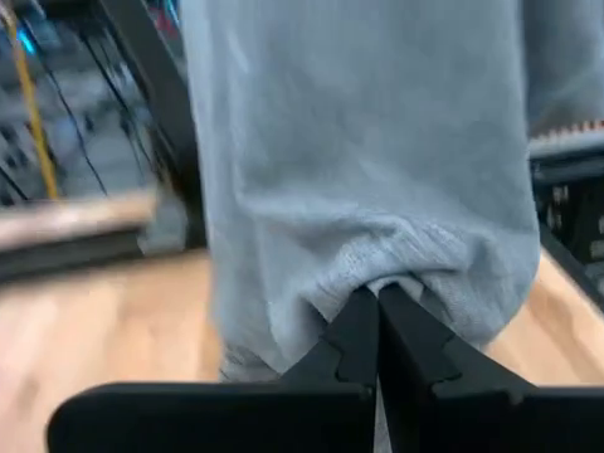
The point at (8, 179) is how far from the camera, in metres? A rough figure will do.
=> The camera is 2.49 m from the point at (8, 179).
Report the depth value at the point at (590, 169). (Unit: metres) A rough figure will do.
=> 0.51 m from the camera.
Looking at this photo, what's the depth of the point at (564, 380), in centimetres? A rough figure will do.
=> The camera is 30 cm from the point at (564, 380).
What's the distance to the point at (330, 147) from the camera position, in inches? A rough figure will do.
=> The point at (330, 147) sits about 5 in away.
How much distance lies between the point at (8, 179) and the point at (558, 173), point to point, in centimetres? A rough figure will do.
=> It's about 283 cm.
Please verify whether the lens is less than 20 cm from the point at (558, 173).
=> No
